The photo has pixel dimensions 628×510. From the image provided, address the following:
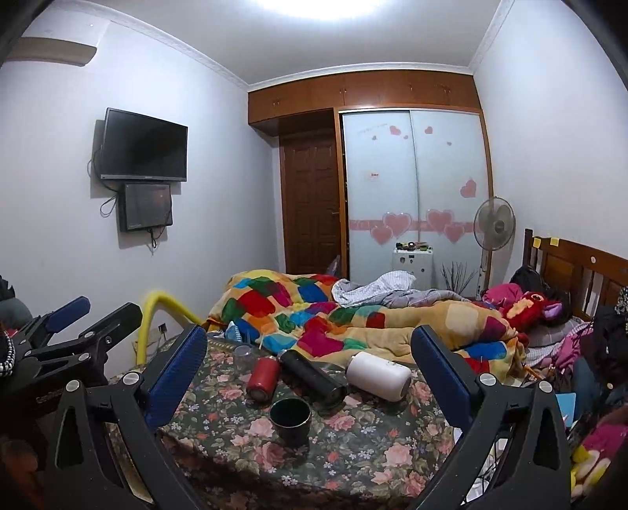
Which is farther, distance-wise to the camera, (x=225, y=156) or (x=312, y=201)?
(x=312, y=201)

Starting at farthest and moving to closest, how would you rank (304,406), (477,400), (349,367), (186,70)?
(186,70) → (349,367) → (304,406) → (477,400)

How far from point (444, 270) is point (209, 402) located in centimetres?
230.0

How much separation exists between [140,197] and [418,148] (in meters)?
2.363

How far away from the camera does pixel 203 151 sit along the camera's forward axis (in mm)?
1827

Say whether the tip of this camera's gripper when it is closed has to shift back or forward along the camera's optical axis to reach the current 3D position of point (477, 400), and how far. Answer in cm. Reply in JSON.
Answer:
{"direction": "back", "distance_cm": 6.8}

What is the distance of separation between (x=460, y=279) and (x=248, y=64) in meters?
3.046

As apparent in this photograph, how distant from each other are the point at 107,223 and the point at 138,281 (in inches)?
17.12

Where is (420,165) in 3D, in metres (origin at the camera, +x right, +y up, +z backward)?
(1.102, 0.904, -2.035)

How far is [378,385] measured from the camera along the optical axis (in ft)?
1.462

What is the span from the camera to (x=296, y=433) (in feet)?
1.108

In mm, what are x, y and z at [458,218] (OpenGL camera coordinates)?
(1474, 400, -2002)

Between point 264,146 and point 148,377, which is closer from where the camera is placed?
point 148,377

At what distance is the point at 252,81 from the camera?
2.229 meters

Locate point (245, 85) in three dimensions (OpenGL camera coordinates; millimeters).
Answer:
(-709, 2047, -2253)

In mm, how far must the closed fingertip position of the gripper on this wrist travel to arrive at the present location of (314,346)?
758

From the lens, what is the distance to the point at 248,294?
112.0cm

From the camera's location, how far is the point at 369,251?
2.373 metres

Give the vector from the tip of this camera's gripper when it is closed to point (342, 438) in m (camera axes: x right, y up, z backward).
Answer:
(0.069, -0.308, -0.243)

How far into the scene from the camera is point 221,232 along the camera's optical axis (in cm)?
215.1

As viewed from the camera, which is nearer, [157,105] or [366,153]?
[157,105]

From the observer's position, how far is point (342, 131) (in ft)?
7.238

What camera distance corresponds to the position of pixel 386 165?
2.152 metres

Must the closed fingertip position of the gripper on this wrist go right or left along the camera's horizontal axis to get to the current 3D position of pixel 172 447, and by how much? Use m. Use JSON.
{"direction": "left", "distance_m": 0.290}

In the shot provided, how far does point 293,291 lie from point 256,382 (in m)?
0.809

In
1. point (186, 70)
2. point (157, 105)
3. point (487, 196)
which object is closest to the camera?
point (157, 105)

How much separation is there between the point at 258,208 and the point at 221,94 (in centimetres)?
141.8
